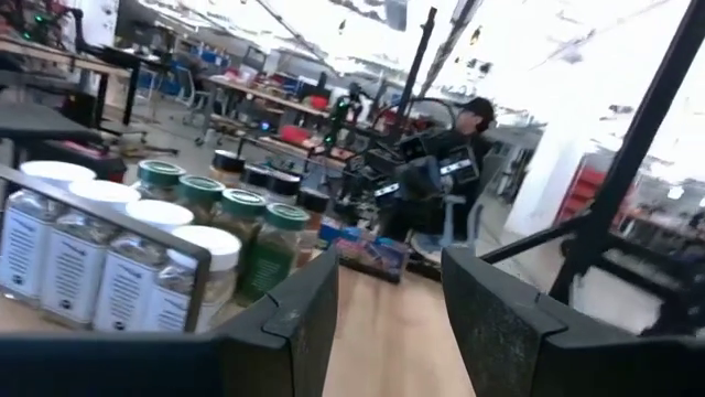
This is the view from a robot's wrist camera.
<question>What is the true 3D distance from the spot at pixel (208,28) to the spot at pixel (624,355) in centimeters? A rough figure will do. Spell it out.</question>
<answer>Four hundred ninety-seven centimetres</answer>
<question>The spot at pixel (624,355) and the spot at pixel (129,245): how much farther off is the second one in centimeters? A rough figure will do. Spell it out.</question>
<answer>Twenty centimetres</answer>
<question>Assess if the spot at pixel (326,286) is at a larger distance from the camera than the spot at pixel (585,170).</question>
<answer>No</answer>
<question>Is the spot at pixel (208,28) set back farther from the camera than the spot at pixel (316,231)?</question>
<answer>Yes</answer>
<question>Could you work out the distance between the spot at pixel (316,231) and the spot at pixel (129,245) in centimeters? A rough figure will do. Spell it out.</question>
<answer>Twenty-eight centimetres</answer>
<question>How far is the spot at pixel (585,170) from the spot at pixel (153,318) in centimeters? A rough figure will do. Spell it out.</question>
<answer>Four hundred thirty-six centimetres</answer>
